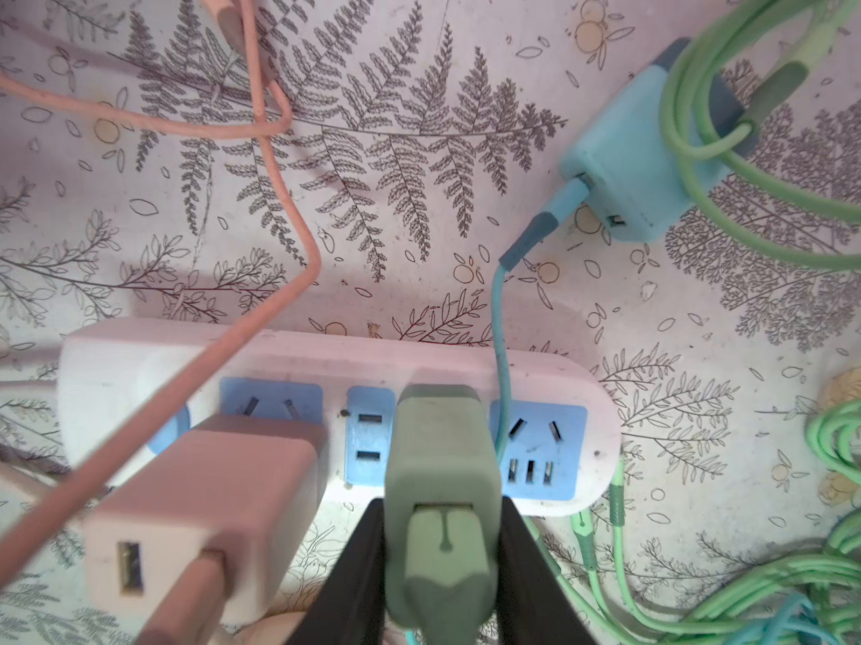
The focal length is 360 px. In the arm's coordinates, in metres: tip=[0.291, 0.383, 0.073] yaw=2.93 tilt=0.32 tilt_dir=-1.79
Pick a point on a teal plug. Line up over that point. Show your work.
Teal plug: at (620, 157)
Going straight down, the gripper lands at: (436, 520)
Offset right in the picture ≈ 0.059 m
Offset up in the picture ≈ 0.092 m
Picture right, in the arm's axes = (cos(yaw), sin(yaw)) = (cos(2.93), sin(2.93)) = (-0.978, 0.210)
Picture up, in the arm's axes = (-sin(yaw), cos(yaw)) = (-0.210, -0.978)
Move = offset right × picture right + offset up × picture up = 0.059 × (-0.978, 0.210) + 0.092 × (-0.210, -0.978) = (-0.077, -0.078) m
New position = tip + move = (0.291, 0.383) + (-0.077, -0.078) = (0.214, 0.305) m
Length of the move = √((-0.077)² + (-0.078)²) = 0.110 m
Lined up to begin with (within 0.02 m)? 0.110 ≥ 0.02, so no
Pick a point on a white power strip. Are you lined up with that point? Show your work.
White power strip: at (121, 357)
Going straight down, the gripper lands at: (436, 520)
Offset right in the picture ≈ -0.101 m
Offset up in the picture ≈ 0.035 m
Picture right, in the arm's axes = (cos(yaw), sin(yaw)) = (cos(2.93), sin(2.93)) = (-0.978, 0.210)
Picture up, in the arm's axes = (-sin(yaw), cos(yaw)) = (-0.210, -0.978)
Move = offset right × picture right + offset up × picture up = -0.101 × (-0.978, 0.210) + 0.035 × (-0.210, -0.978) = (0.091, -0.055) m
New position = tip + move = (0.291, 0.383) + (0.091, -0.055) = (0.382, 0.328) m
Length of the move = √(0.091² + (-0.055)²) = 0.106 m
Lined up (within 0.02 m)? 0.106 ≥ 0.02, so no
